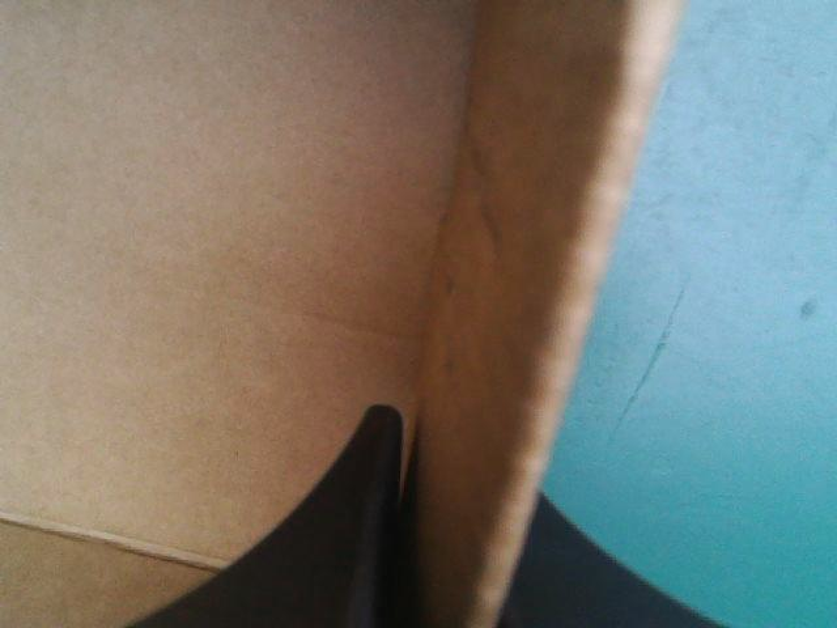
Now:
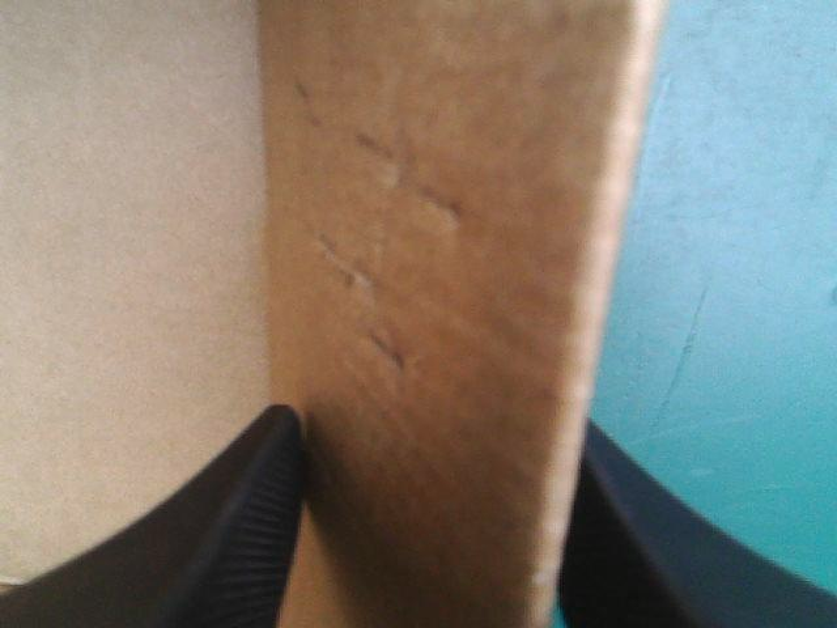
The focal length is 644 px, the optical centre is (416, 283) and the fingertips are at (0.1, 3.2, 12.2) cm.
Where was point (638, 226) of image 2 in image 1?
[627, 222]
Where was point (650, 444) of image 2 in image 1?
[617, 436]
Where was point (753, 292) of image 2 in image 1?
[729, 297]
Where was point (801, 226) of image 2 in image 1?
[778, 239]
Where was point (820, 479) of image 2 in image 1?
[775, 489]
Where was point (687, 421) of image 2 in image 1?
[653, 417]
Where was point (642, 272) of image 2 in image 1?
[626, 267]
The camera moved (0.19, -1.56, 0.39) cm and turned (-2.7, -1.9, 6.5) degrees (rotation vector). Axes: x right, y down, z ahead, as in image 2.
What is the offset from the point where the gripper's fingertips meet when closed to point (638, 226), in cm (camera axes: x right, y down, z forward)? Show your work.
In image 1: (627, 222)
Lens distortion: small
With the camera's turn undone = (627, 222) rotated by (2.7, 1.9, -6.5) degrees = (642, 165)
Disparity in y = 165 - 226 = -61 px
Pixels from centre = 165 - 283 = -118 px
Depth = (focal length * move down - pixels from centre * move ahead) / disparity = (644 * (-1.56) - (-118) * 0.39) / (-61) = (-1004.64 - (-46.02)) / (-61) = -958.62 / (-61) = 15.7 cm
Right of the camera = (x - centre x) * depth / focal length = (638 - 416) * 15.7 / 644 = 5.4 cm
Down from the camera = (y - centre y) * depth / focal length = (226 - 283) * 15.7 / 644 = -1.4 cm
From the fingertips = (right, down, depth) - fingertips = (5.4, -1.4, 15.7) - (0.1, 3.2, 12.2) = (5.3, -4.6, 3.5) cm
Is that point where the fingertips would close? no
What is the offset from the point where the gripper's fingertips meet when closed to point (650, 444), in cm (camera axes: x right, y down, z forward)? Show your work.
In image 1: (617, 436)
Lens distortion: small
With the camera's turn undone = (617, 436) rotated by (2.7, 1.9, -6.5) degrees = (653, 381)
Disparity in y = 381 - 444 = -63 px
Pixels from centre = 381 - 283 = 98 px
Depth = (focal length * move down - pixels from centre * move ahead) / disparity = (644 * (-1.56) - 98 * 0.39) / (-63) = (-1004.64 - 38.22) / (-63) = -1042.86 / (-63) = 16.6 cm
Right of the camera = (x - centre x) * depth / focal length = (650 - 416) * 16.6 / 644 = 6.0 cm
Down from the camera = (y - centre y) * depth / focal length = (444 - 283) * 16.6 / 644 = 4.2 cm
From the fingertips = (right, down, depth) - fingertips = (6.0, 4.2, 16.6) - (0.1, 3.2, 12.2) = (5.9, 1.0, 4.4) cm
Is that point where the fingertips would close? no
